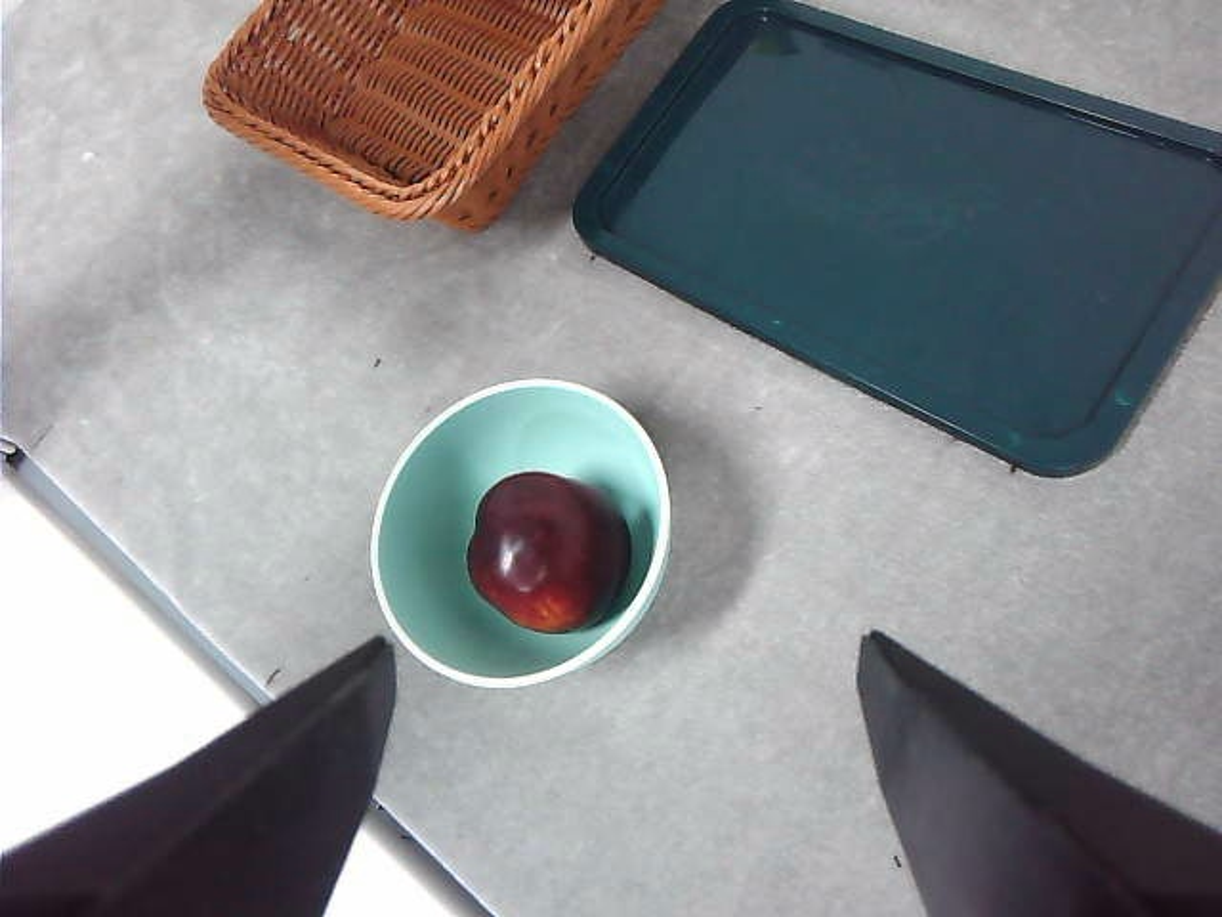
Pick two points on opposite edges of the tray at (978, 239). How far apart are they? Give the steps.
Physical size ≈ 26.6 cm
Edge pixels: (666, 78), (1182, 331)
Size in the image = √((1182 - 666)² + (331 - 78)²) = 575 px
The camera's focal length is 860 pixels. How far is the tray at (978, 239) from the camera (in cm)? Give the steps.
Distance from the camera = focal length × physical size / size in the image = 860 × 26.6 / 575 = 39.8 cm
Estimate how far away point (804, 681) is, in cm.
32.8
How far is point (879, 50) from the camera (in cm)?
41.4
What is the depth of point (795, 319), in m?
0.38
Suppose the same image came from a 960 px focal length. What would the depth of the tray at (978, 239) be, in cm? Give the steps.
Distance from the camera = focal length × physical size / size in the image = 960 × 26.6 / 575 = 44.4 cm
